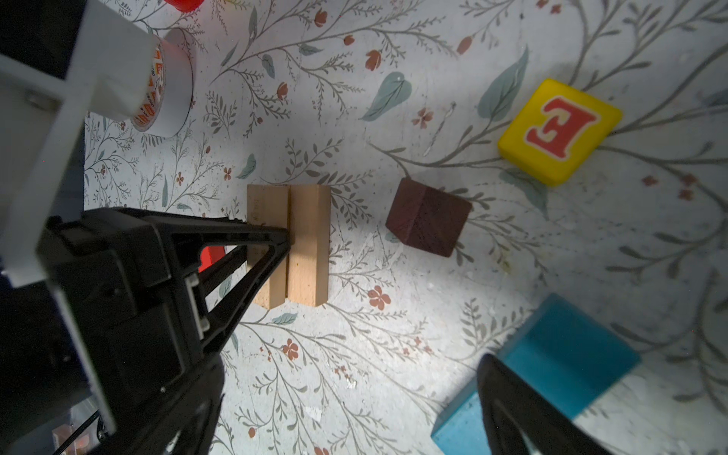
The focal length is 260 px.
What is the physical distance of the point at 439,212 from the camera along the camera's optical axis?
127mm

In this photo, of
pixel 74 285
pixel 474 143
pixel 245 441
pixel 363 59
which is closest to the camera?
pixel 74 285

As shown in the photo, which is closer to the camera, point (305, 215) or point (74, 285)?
point (74, 285)

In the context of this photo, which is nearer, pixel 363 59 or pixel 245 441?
pixel 363 59

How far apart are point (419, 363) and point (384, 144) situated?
0.122 m

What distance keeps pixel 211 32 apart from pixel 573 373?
13.63 inches

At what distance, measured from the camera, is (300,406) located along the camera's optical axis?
193 mm

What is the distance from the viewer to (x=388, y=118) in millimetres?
153

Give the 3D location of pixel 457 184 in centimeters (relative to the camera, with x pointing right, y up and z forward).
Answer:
(5.6, 1.9, 13.4)

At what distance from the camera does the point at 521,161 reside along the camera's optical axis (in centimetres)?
10.5

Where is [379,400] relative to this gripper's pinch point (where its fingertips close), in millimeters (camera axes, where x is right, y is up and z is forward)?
(19, -53, 65)

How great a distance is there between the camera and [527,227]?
0.119 metres

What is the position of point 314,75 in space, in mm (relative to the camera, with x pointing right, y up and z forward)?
(-26, 98, 181)

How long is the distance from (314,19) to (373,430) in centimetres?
26.2

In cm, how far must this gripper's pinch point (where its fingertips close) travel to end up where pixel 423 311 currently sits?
6.5

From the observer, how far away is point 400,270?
0.151 m

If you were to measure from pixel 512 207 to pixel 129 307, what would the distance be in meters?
0.153

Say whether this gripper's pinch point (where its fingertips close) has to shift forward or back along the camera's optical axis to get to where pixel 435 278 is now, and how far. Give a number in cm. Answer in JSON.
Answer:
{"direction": "forward", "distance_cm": 4.7}

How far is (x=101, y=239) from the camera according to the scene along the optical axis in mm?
83

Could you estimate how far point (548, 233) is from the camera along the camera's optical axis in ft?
0.379

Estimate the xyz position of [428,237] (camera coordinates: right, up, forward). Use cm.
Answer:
(3.9, -0.7, 13.0)

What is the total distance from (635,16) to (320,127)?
0.511 ft

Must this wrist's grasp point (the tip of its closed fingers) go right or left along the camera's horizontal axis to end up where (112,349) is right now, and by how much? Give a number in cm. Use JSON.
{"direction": "left", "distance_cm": 6.9}

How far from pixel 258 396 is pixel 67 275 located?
19.6 cm

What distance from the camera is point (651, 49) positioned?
0.098 metres

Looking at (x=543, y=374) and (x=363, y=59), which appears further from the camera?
(x=363, y=59)

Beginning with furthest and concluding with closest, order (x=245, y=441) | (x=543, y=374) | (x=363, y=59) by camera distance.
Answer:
(x=245, y=441), (x=363, y=59), (x=543, y=374)
